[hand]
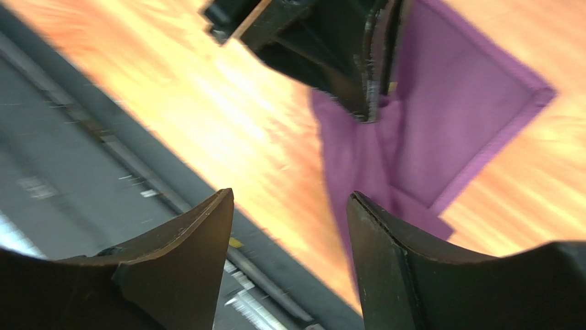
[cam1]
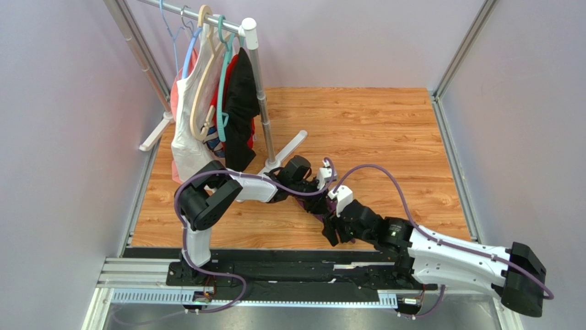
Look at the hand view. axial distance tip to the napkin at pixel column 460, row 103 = 2.6 in
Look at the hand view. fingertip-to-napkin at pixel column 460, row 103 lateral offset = Right by 4.3 in
